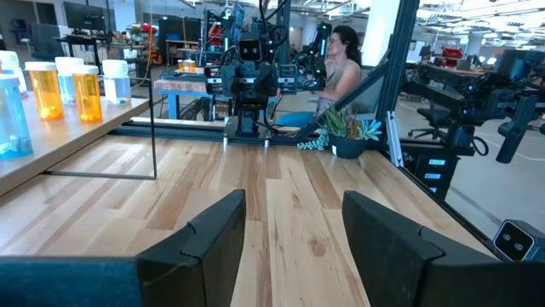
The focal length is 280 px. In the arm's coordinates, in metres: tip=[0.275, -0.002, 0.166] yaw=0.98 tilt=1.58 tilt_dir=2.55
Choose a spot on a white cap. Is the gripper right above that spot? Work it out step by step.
White cap: pixel (35, 66)
Spot straight below the gripper: below the image
Gap right in the image ≈ -0.272 m
Gap up in the image ≈ 0.211 m
Image right, in the arm's axes = (cos(yaw), sin(yaw)) = (cos(0.98), sin(0.98)) = (0.557, 0.830)
Image up, in the arm's axes = (-sin(yaw), cos(yaw)) = (-0.830, 0.557)
Move = gap right · image right + gap up · image up = -0.272 · (0.557, 0.830) + 0.211 · (-0.830, 0.557) = (-0.327, -0.108) m
New position = tip + move = (0.275, -0.002) + (-0.327, -0.108) = (-0.052, -0.110) m
Length of the move = √((-0.327)² + (-0.108)²) = 0.344 m
Lined up (within 0.02 m)? 0.344 ≥ 0.02, so no
